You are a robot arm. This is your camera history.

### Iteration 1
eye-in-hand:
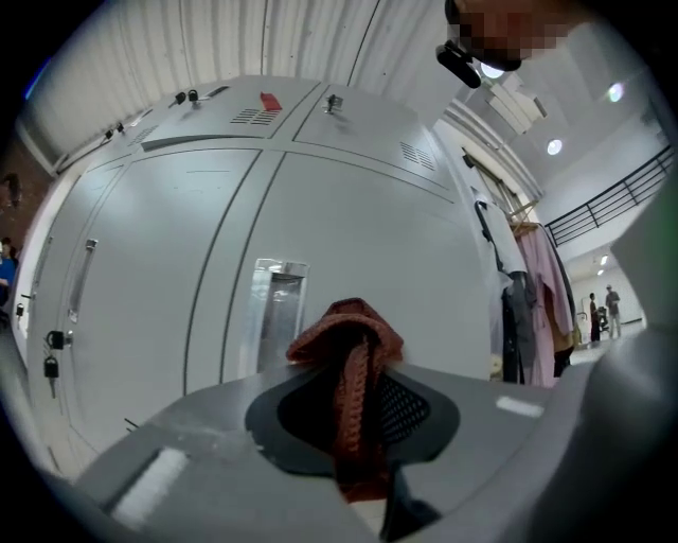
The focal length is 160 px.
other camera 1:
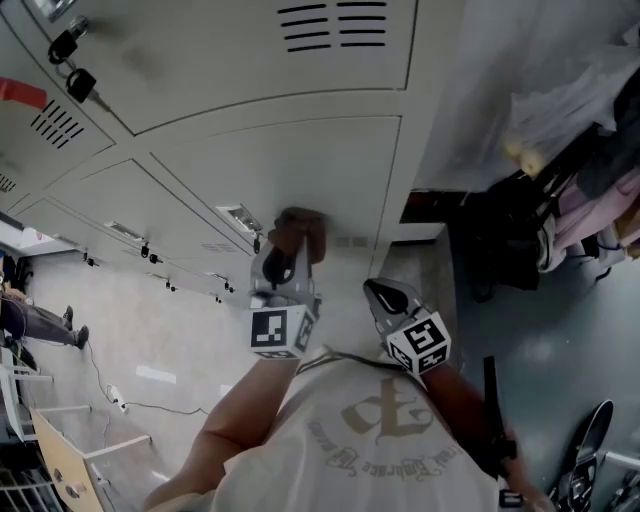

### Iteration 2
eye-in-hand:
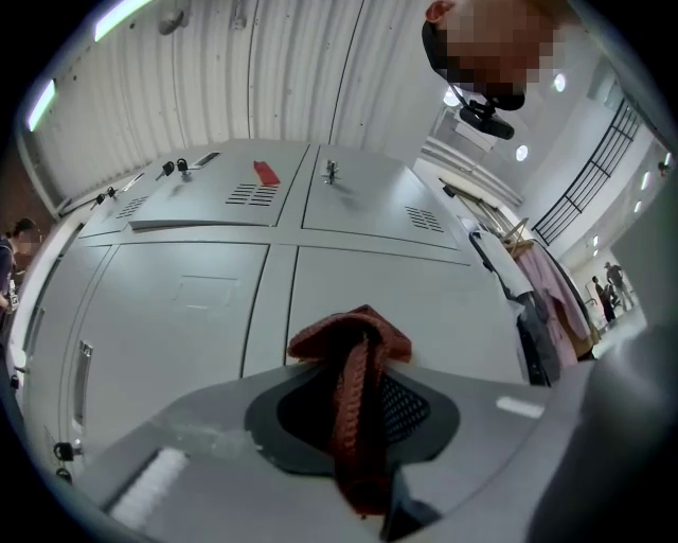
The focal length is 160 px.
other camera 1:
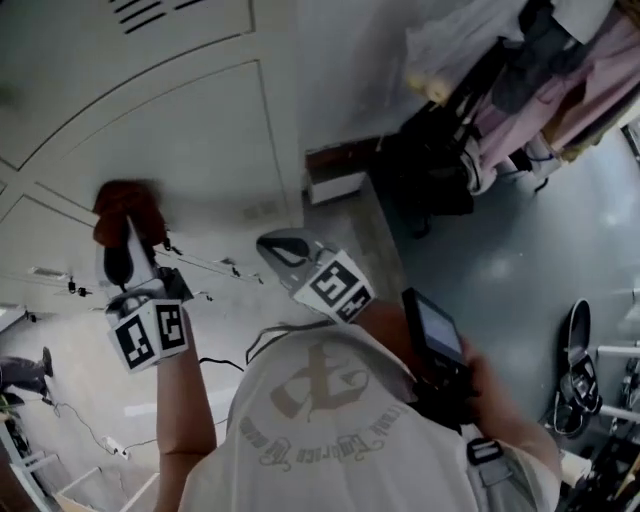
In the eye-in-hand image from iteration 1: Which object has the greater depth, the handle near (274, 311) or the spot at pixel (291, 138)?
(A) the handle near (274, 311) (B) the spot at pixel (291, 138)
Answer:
B
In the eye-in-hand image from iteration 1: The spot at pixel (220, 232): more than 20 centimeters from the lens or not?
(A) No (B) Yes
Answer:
A
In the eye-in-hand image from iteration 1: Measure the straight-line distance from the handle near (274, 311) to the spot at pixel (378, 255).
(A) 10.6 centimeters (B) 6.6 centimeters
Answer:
A
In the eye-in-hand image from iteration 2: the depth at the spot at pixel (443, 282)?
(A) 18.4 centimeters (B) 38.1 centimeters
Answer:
A
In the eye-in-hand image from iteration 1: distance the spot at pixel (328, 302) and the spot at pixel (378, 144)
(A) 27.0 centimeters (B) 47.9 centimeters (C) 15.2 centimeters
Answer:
A
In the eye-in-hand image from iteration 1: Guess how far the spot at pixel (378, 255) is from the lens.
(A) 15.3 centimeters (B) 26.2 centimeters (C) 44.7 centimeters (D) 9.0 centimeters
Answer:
A
